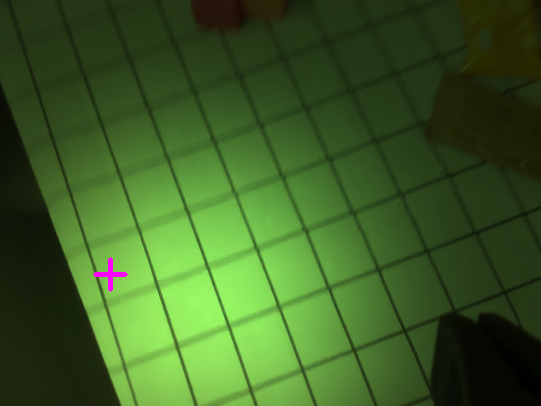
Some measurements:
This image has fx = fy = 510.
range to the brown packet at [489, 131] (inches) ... 15
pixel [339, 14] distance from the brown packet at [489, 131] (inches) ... 6
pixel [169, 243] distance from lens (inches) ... 16
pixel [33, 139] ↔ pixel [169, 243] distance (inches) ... 6
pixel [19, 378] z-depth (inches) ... 17
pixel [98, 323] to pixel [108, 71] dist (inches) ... 8
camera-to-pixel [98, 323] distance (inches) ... 15
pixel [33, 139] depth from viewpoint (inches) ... 17
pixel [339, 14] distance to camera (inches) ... 17
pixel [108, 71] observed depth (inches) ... 17
